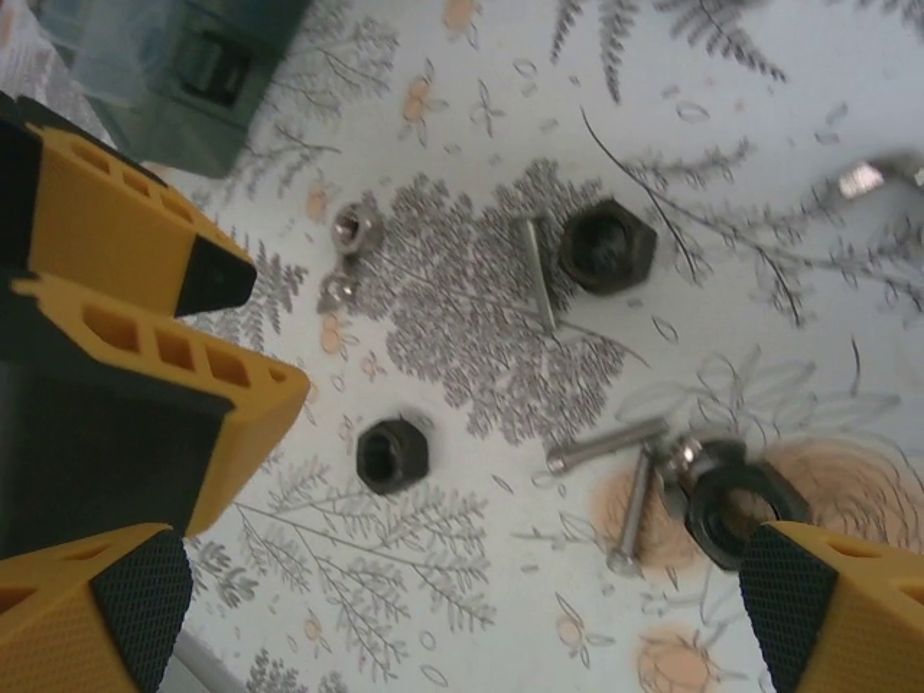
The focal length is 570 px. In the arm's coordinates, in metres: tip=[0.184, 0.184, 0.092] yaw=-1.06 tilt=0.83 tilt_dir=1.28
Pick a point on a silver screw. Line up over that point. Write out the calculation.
Silver screw: pixel (563, 461)
Going straight down, the gripper lands at: (635, 494)
Gap right in the picture: about -0.020 m
Gap up in the picture: about 0.008 m
Picture right, in the arm's axes = (cos(yaw), sin(yaw)) = (cos(-1.06), sin(-1.06)) = (0.489, -0.872)
Picture up, in the arm's axes = (-sin(yaw), cos(yaw)) = (0.872, 0.489)
Move = gap right * picture right + gap up * picture up = -0.020 * (0.489, -0.872) + 0.008 * (0.872, 0.489) = (-0.003, 0.021) m
Goal = tip + move = (0.184, 0.184) + (-0.003, 0.021) = (0.181, 0.205) m
Length of the move = sqrt((-0.003)^2 + 0.021^2) = 0.021 m
Lined up already (within 0.02 m)? 0.021 >= 0.02, so no
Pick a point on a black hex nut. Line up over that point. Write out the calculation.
Black hex nut: pixel (393, 458)
Going straight down, the gripper lands at: (635, 494)
Gap right in the picture: about -0.089 m
Gap up in the picture: about 0.004 m
Picture right, in the arm's axes = (cos(yaw), sin(yaw)) = (cos(-1.06), sin(-1.06)) = (0.489, -0.872)
Picture up, in the arm's axes = (-sin(yaw), cos(yaw)) = (0.872, 0.489)
Move = gap right * picture right + gap up * picture up = -0.089 * (0.489, -0.872) + 0.004 * (0.872, 0.489) = (-0.040, 0.080) m
Goal = tip + move = (0.184, 0.184) + (-0.040, 0.080) = (0.144, 0.264) m
Length of the move = sqrt((-0.040)^2 + 0.080^2) = 0.089 m
Lined up already (within 0.02 m)? 0.089 >= 0.02, so no
